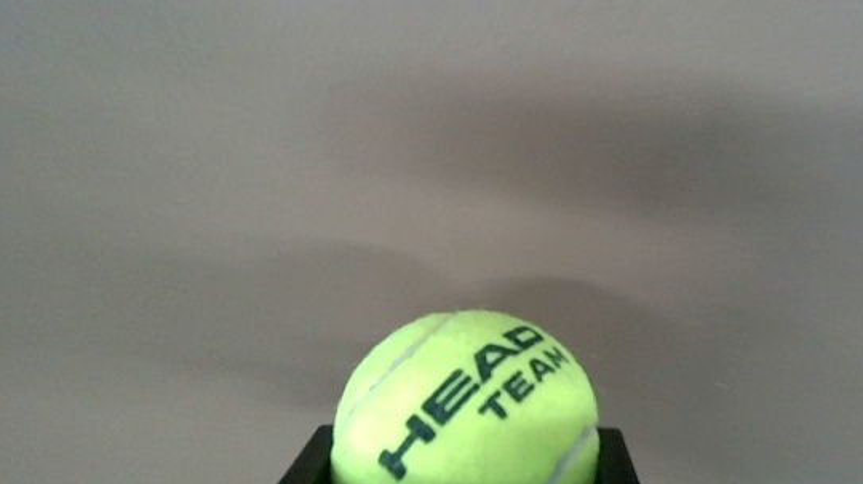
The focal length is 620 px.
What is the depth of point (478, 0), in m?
0.157
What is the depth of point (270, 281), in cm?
18.6
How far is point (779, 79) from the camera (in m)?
0.164
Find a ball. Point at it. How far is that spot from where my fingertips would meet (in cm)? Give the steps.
Where the fingertips would meet: at (473, 457), depth ≈ 16.4 cm
Ball: at (464, 456), depth ≈ 12.2 cm
Ahead = object depth - fingertip depth = 12.2 - 16.4 = -4.2 cm
Right of the fingertips ≈ 0.1 cm
Down from the fingertips ≈ -1.6 cm
Straight-line distance = √(ahead² + right² + down²) = √((-4.2)² + 0.1² + (-1.6)²) = 4.5 cm
